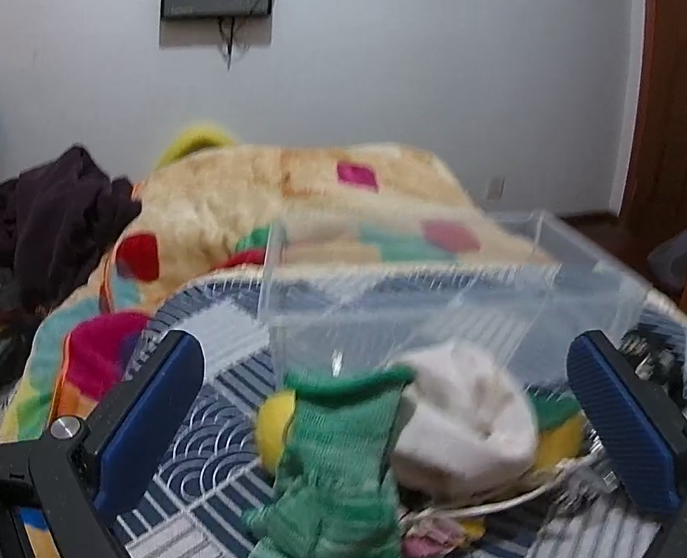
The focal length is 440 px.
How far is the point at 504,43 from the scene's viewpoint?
5.262 feet

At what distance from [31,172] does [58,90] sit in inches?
32.54

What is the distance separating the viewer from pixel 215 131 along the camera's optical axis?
1500mm

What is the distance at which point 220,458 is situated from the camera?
8.99 inches

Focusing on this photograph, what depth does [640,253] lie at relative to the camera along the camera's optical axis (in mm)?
1858

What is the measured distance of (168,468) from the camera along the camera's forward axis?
0.217m

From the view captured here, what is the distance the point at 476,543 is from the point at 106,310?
0.577 meters

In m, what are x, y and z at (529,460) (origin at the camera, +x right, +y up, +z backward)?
(0.075, -0.079, -0.162)

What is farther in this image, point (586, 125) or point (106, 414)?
point (586, 125)

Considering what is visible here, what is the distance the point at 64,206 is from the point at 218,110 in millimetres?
976

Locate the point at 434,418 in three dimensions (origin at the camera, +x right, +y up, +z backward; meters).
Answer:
(0.037, -0.060, -0.178)

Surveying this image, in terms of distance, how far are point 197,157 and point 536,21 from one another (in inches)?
64.11

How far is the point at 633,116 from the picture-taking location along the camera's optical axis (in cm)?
187.7

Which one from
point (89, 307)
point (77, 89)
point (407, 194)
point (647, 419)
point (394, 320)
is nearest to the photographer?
point (647, 419)

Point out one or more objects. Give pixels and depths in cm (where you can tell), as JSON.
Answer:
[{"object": "blue patterned bedsheet", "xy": [215, 556], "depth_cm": 17.4}, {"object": "green knit glove", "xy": [339, 484], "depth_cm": 16.3}, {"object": "clear plastic box", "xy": [422, 298]}, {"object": "white rolled sock", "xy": [469, 424], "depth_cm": 17.3}, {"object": "white cable", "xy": [499, 506]}, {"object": "yellow-green sponge", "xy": [557, 426], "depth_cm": 17.4}]

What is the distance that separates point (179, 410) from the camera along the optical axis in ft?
0.328

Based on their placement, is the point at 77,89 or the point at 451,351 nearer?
the point at 451,351

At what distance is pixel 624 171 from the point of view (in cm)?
203.1
